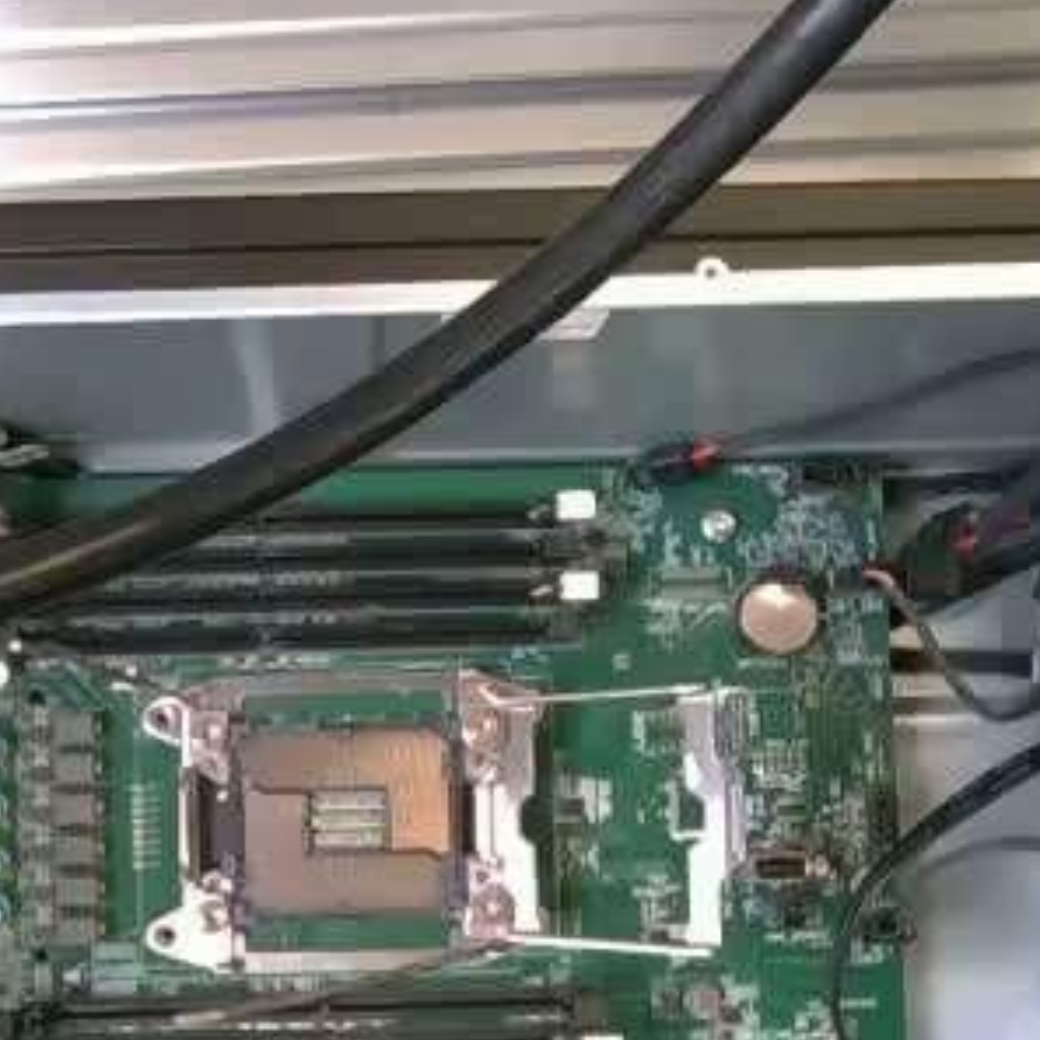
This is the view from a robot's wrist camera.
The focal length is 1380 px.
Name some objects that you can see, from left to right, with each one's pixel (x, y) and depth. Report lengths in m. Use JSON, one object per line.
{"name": "black memory slot", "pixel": [264, 593], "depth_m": 0.359}
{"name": "metal CPU socket", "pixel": [327, 821], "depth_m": 0.356}
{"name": "black memory slot", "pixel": [330, 572], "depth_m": 0.358}
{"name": "black memory slot", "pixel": [390, 989], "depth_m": 0.355}
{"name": "black memory slot", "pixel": [418, 635], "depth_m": 0.358}
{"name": "black memory slot", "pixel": [418, 555], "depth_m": 0.358}
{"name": "black cable connector", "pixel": [670, 463], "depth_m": 0.352}

